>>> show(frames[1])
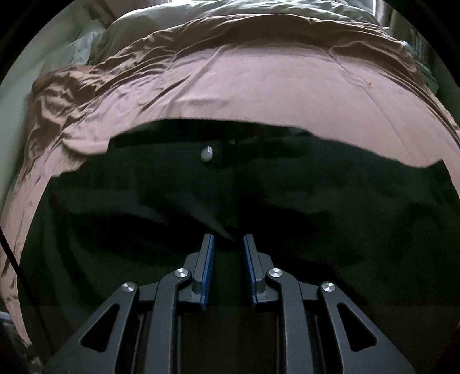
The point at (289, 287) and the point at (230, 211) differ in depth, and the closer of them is the point at (289, 287).
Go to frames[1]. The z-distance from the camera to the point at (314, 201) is 13 cm.
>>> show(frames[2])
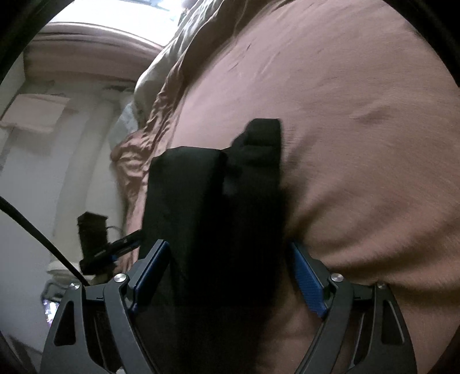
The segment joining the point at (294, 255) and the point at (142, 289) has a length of 9 cm.
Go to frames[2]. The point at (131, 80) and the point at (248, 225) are 161 cm apart.
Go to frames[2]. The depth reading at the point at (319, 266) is 8 cm.
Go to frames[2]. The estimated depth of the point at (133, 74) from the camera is 107 cm.
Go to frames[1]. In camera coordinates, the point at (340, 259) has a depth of 11 cm.
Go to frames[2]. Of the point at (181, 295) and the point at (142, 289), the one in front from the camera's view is the point at (142, 289).
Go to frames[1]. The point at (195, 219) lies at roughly 14 cm from the camera.
